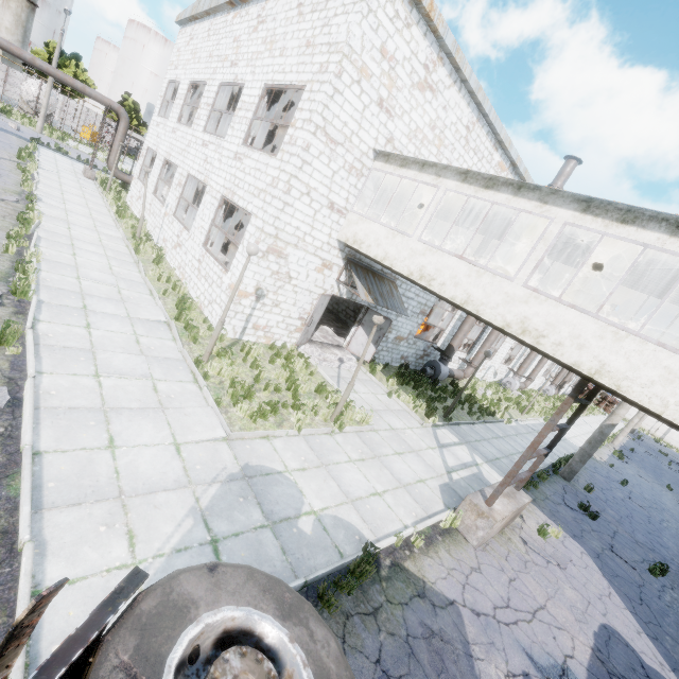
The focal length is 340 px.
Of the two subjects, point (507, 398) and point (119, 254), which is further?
point (507, 398)

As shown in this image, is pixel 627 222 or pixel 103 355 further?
pixel 103 355

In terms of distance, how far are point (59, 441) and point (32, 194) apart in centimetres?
1444

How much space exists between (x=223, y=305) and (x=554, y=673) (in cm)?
1152

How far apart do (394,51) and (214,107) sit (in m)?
9.00

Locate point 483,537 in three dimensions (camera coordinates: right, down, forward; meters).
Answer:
(3.20, 4.40, 7.55)

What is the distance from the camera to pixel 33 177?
17250 mm

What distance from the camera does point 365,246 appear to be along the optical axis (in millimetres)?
10883

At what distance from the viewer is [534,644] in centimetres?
604

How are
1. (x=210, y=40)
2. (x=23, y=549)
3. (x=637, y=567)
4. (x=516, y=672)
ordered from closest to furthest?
(x=23, y=549), (x=516, y=672), (x=637, y=567), (x=210, y=40)

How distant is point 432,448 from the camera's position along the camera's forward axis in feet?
37.3

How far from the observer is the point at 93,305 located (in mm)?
9102

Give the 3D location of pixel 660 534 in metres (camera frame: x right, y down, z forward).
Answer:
(14.02, 8.50, 14.83)

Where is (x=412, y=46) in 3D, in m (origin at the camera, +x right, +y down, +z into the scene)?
(2.13, -8.60, 9.95)

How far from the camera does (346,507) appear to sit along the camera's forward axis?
6.84 metres

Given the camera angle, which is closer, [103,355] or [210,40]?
[103,355]

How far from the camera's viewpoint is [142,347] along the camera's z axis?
842 centimetres

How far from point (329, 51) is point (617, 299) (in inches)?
1567

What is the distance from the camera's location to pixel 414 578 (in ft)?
19.9

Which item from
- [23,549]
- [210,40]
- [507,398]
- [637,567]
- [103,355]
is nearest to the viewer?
[23,549]

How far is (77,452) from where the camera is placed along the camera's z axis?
16.8ft

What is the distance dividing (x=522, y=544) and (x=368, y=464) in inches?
177

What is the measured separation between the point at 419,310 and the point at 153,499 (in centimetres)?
1444
